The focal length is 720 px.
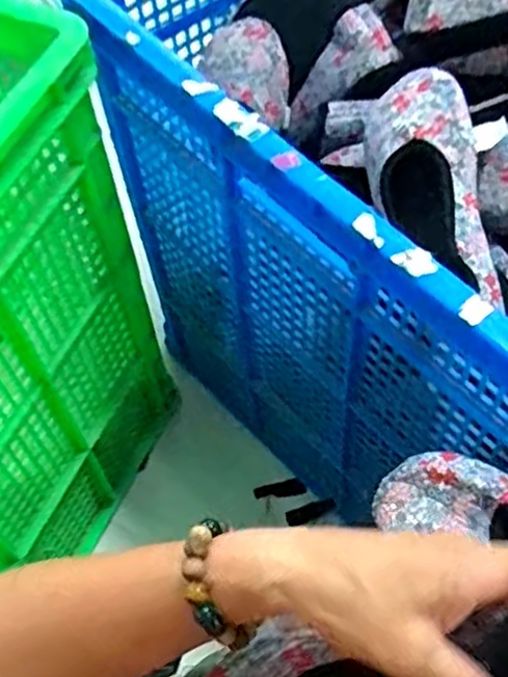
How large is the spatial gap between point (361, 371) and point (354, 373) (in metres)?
0.01

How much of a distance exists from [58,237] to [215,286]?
7.51 inches

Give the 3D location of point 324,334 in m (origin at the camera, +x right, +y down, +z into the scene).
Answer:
(0.071, 0.003, 0.742)

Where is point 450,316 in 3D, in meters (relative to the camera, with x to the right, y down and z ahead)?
(0.143, -0.012, 0.536)

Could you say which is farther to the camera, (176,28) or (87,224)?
(176,28)

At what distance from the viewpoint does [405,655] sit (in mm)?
260

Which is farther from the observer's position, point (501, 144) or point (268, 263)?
point (268, 263)

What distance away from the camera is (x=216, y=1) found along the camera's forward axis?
91.5 centimetres

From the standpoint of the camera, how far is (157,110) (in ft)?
2.53

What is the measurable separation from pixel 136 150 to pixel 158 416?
14.11 inches

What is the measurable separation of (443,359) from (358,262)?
0.10m

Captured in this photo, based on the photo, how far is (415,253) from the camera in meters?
0.54

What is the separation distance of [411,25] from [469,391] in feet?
1.22

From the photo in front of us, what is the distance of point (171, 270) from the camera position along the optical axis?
967 millimetres

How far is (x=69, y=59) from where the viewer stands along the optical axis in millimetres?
695

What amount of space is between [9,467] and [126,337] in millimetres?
237

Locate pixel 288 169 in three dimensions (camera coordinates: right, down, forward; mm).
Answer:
(29, -121, 617)

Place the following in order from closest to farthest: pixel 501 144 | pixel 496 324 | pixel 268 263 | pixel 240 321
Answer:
pixel 496 324 < pixel 501 144 < pixel 268 263 < pixel 240 321

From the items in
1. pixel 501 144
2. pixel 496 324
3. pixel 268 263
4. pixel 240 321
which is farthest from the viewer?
pixel 240 321

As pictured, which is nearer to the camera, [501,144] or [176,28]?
[501,144]

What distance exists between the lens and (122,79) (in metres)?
0.80

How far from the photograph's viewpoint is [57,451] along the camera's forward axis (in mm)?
842

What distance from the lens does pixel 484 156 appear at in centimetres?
68.4
